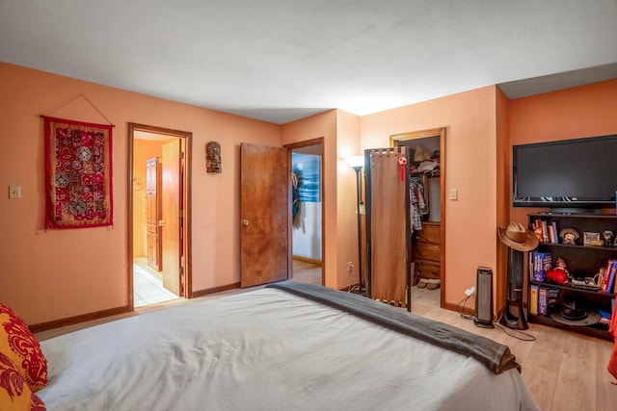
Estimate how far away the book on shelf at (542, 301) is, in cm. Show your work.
Endpoints: (543, 287), (543, 315)
True span ≈ 26.7 cm
Span in the image = 315 - 287 = 28 px
Focal length ≈ 300 px
Depth = focal length · true span / span in the image = 300 · 26.7 / 28 = 286.1 cm
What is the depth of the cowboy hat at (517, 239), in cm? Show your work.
Endpoints: (498, 227), (532, 251)
True span ≈ 38.9 cm
Span in the image = √((532 - 498)² + (251 - 227)²) = 42 px
Depth = focal length · true span / span in the image = 300 · 38.9 / 42 = 277.9 cm
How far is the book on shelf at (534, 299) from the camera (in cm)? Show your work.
Endpoints: (534, 284), (533, 314)
True span ≈ 29.1 cm
Span in the image = √((534 - 533)² + (314 - 284)²) = 30 px
Depth = focal length · true span / span in the image = 300 · 29.1 / 30 = 291.0 cm
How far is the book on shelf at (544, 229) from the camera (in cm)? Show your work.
Endpoints: (543, 220), (547, 242)
True span ≈ 21.4 cm
Span in the image = √((547 - 543)² + (242 - 220)²) = 22 px
Depth = focal length · true span / span in the image = 300 · 21.4 / 22 = 291.8 cm
